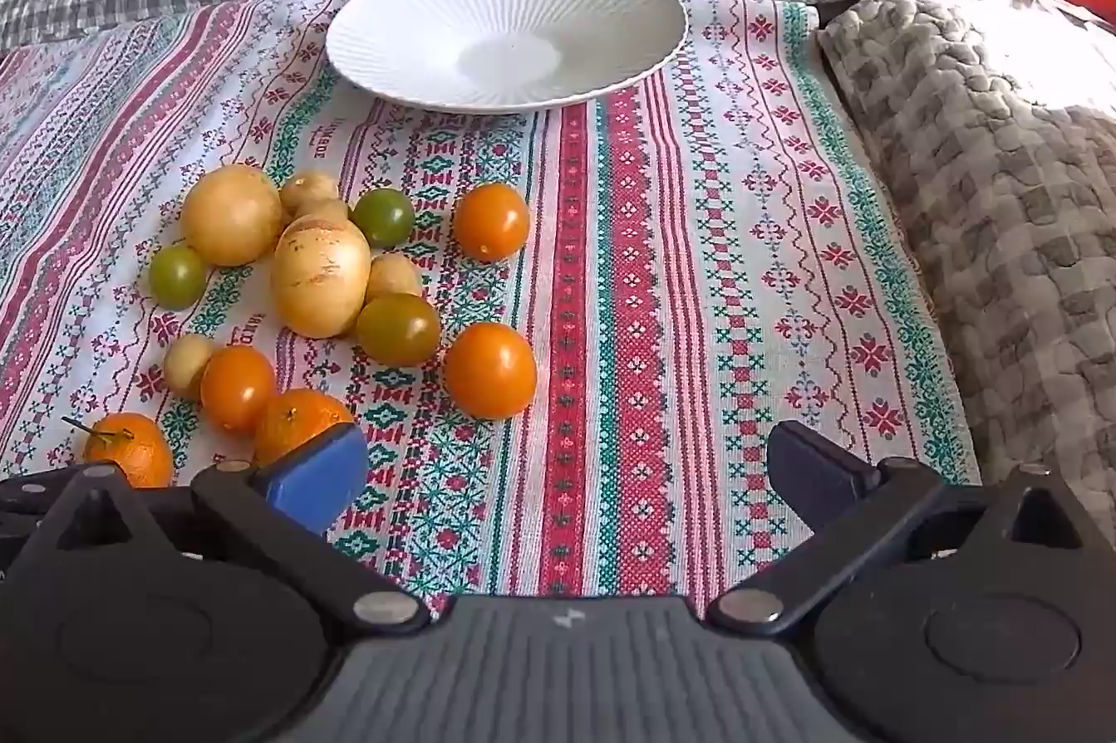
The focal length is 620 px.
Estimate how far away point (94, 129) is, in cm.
33.5
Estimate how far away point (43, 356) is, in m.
0.222
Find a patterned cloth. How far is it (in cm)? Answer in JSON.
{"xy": [712, 279], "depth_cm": 25.9}
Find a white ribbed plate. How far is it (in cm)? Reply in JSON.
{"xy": [523, 28], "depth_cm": 38.1}
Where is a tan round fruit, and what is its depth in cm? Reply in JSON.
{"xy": [232, 219], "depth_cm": 25.1}
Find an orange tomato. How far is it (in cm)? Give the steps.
Pixel: (490, 362)
Opposite edges: (489, 323), (489, 418)
Apparent size = 418 - 323 = 95 px
Real size ~ 3.3 cm
Distance from the camera = focal length * real size / apparent size = 620 * 3.3 / 95 = 21.5 cm
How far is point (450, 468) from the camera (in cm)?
20.8
